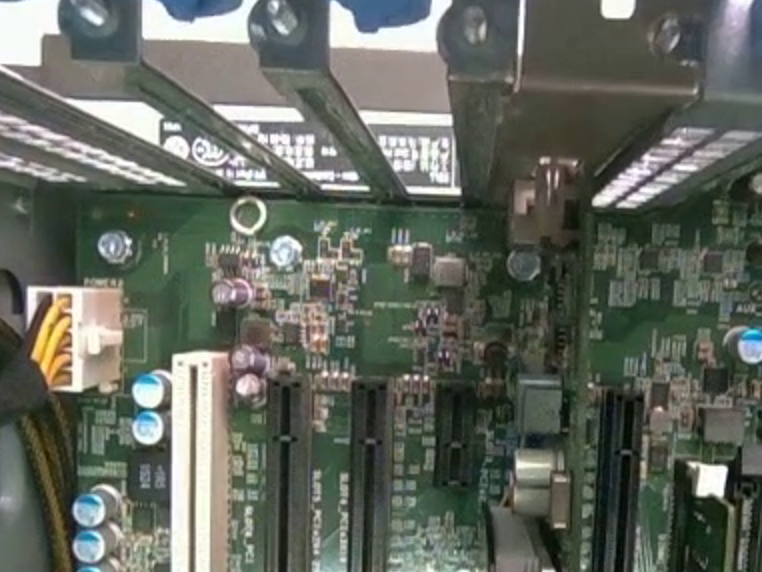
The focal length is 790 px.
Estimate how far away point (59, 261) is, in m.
0.19
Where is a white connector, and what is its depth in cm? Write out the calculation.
Location: (199, 373)
Edge pixels: (171, 532), (227, 532)
Apparent size = 227 - 171 = 56 px
True size ≈ 1.3 cm
Depth = focal length · true size / apparent size = 790 · 1.3 / 56 = 18.3 cm
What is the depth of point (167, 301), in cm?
19.3
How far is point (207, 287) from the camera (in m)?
0.19
